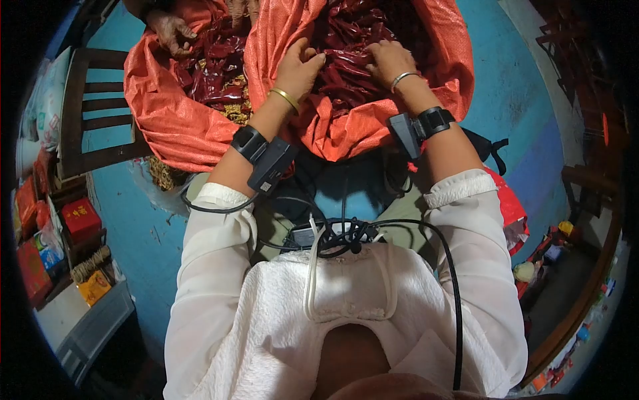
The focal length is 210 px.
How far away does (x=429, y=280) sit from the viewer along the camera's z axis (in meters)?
0.189

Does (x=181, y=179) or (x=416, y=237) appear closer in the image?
(x=416, y=237)

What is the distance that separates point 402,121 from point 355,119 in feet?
0.276

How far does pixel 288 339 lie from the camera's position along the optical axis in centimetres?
15.3

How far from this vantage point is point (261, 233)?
12.70 inches

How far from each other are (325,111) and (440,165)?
198 millimetres

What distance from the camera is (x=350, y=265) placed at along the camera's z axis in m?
0.239

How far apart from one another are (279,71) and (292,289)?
0.278 metres

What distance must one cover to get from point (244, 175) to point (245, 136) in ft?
0.161

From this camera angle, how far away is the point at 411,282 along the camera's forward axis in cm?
21.0

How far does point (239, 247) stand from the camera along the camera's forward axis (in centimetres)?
25.8

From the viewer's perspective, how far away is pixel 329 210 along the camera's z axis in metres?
0.746

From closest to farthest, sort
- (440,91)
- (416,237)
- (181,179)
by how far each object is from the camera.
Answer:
(440,91) → (416,237) → (181,179)

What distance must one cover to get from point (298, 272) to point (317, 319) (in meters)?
0.073

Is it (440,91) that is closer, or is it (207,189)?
(207,189)

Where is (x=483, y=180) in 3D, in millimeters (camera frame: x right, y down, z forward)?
(205, -18, 205)

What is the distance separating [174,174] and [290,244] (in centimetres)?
54.4

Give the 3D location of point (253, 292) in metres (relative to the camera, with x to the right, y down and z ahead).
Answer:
(-0.080, 0.112, 0.205)

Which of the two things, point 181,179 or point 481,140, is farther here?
point 481,140

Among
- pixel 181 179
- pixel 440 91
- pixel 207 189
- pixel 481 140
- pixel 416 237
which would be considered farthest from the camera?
pixel 481 140

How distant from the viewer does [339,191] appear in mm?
741

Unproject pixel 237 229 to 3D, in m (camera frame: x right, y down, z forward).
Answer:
(-0.117, 0.047, 0.255)

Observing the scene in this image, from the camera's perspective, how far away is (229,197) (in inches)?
9.41
